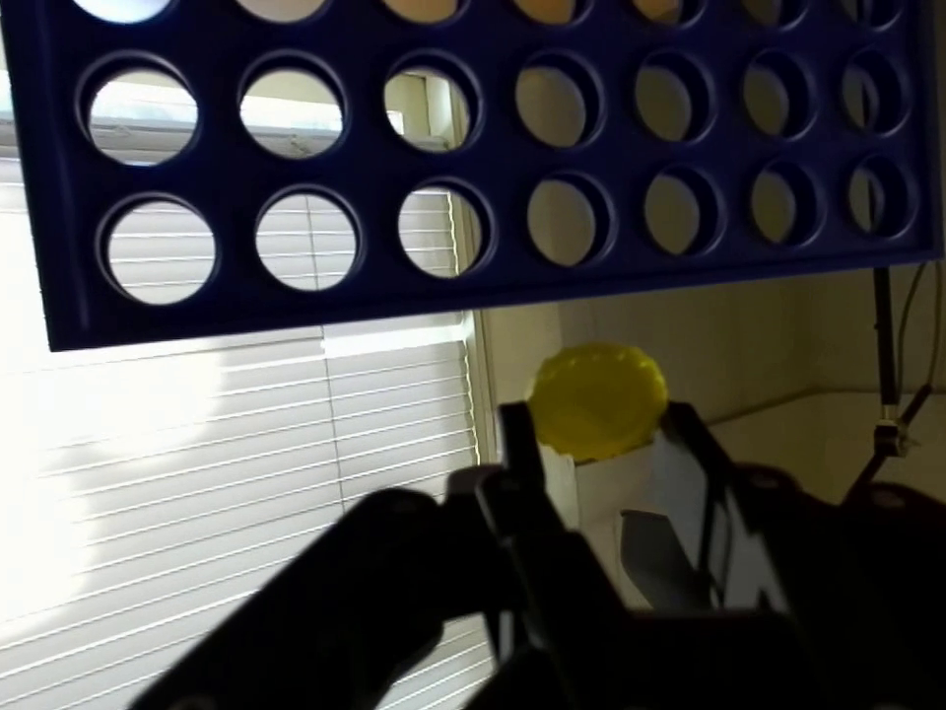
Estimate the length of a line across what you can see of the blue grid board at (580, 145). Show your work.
Physical size ~ 25.6 cm
Endpoints: (25, 175), (935, 127)
Size in the image = sqrt((935 - 25)**2 + (175 - 127)**2) = 911 px
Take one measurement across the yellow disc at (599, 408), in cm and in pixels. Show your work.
Physical size ~ 2.7 cm
Endpoints: (584, 345), (612, 456)
Size in the image = sqrt((612 - 584)**2 + (456 - 345)**2) = 114 px
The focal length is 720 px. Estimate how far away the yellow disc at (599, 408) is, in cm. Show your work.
Depth = focal length * physical size / size in the image = 720 * 2.7 / 114 = 17.1 cm
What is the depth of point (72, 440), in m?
0.591
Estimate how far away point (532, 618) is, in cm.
8.8
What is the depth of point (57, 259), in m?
0.163
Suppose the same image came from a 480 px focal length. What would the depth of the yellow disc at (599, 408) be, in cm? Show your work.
Depth = focal length * physical size / size in the image = 480 * 2.7 / 114 = 11.4 cm
